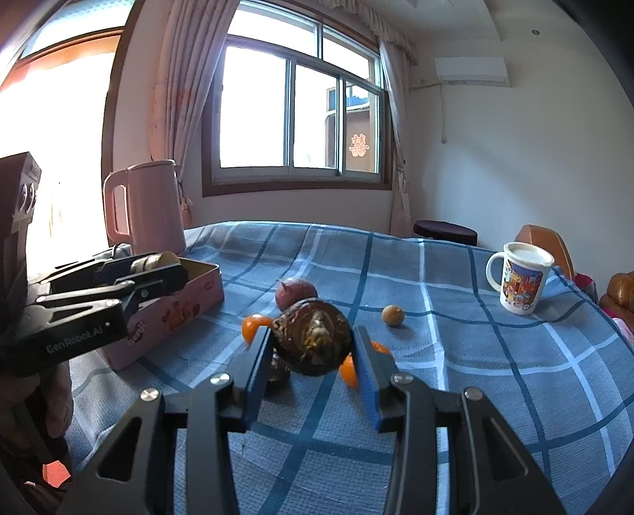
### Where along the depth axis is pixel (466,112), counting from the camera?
about 166.1 centimeters

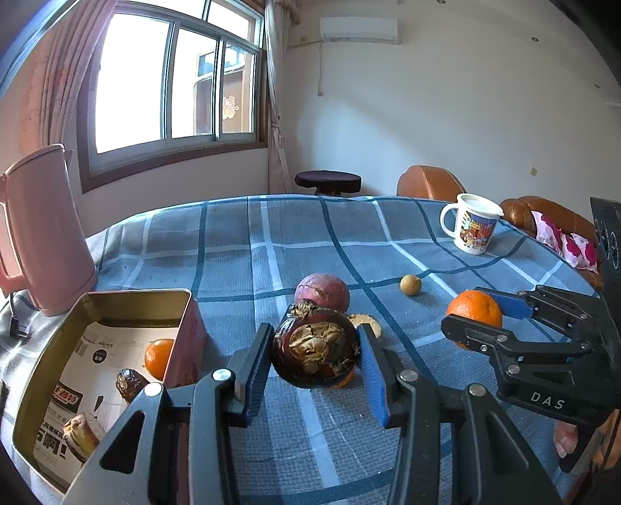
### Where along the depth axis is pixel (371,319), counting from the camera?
about 19.6 centimeters

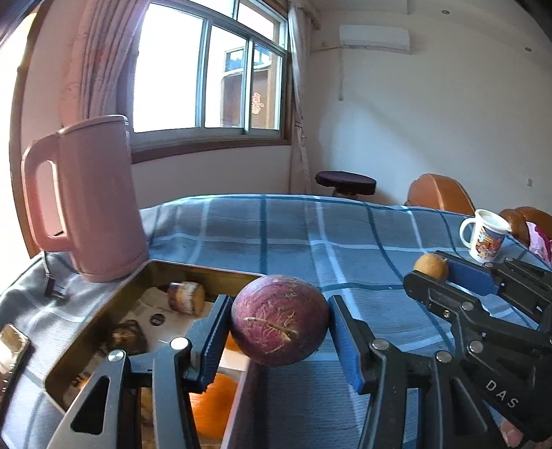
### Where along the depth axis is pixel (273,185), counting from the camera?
about 224.8 centimeters

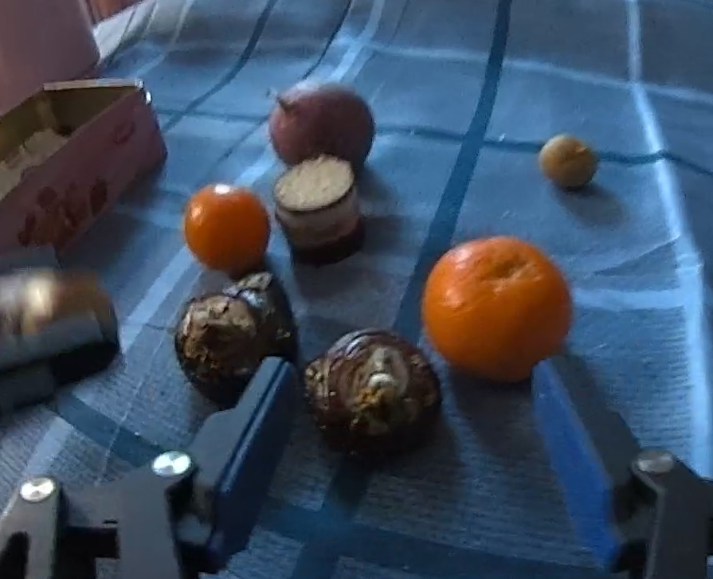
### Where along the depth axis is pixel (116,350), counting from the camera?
about 12.0 centimeters

